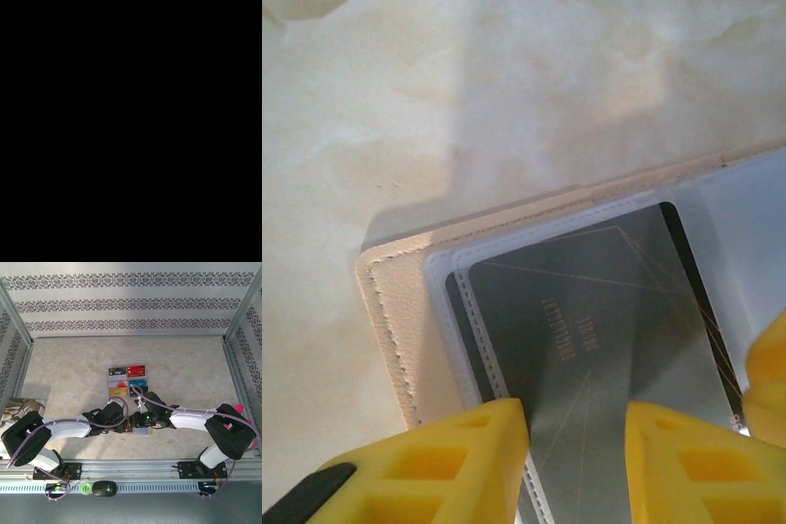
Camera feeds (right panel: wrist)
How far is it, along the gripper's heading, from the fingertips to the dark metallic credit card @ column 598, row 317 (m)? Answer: 0.022
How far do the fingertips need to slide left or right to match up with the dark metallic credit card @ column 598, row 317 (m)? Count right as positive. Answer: 0.006
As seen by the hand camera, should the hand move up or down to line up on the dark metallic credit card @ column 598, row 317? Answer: up
